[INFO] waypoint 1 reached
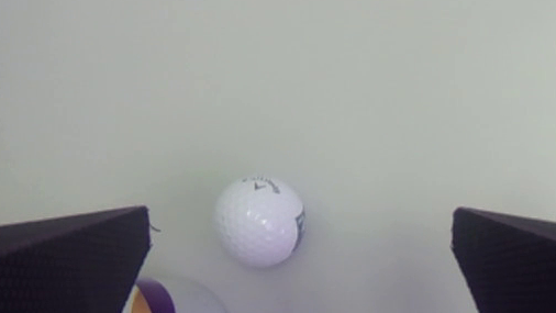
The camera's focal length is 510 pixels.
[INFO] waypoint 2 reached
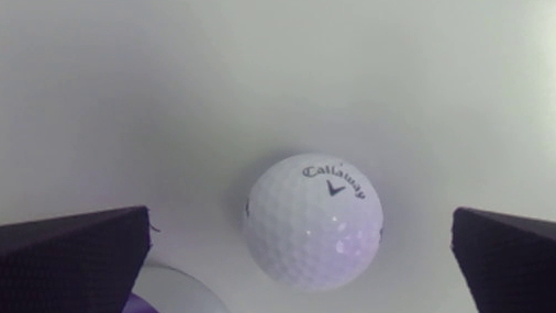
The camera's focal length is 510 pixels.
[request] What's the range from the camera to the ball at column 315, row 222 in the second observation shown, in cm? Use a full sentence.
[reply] The photo places the ball at column 315, row 222 in the second observation shown at a depth of 13.8 centimetres.
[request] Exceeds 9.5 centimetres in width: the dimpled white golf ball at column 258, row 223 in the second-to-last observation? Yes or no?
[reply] no
